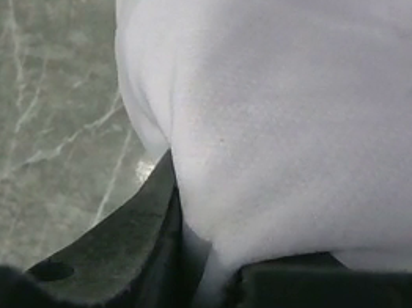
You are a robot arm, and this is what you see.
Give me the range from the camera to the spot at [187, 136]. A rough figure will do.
Roughly 110 mm.

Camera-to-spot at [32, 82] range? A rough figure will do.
506 mm.

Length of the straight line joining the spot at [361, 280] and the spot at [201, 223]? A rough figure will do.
My estimate is 67 mm.

